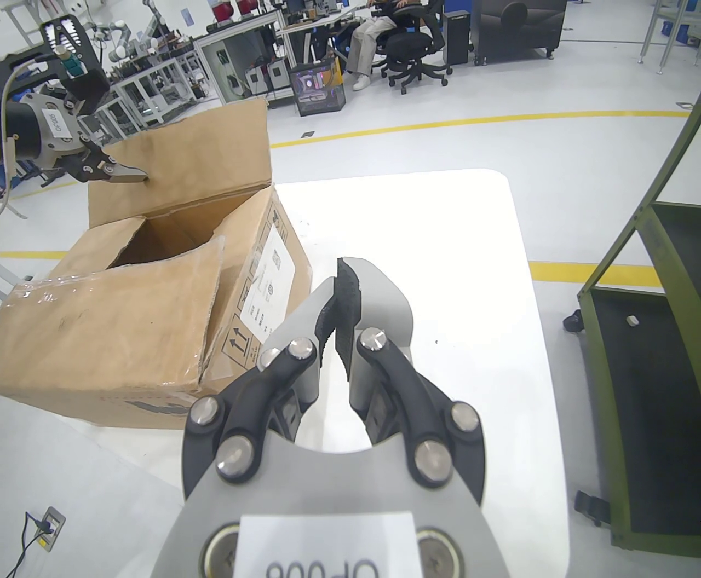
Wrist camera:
Of the two, the surface at (296, 206) and the box at (263, 284), the one nearest the camera is the box at (263, 284).
The surface at (524, 437) appears at a camera distance of 23.0 centimeters.
By my estimate, the surface at (119, 57) is 361.4 centimeters from the camera.
The estimated depth of the surface at (444, 266) from the camera is 37.6 centimeters.
The estimated depth of the surface at (256, 256) from the camera is 25.7 centimeters.
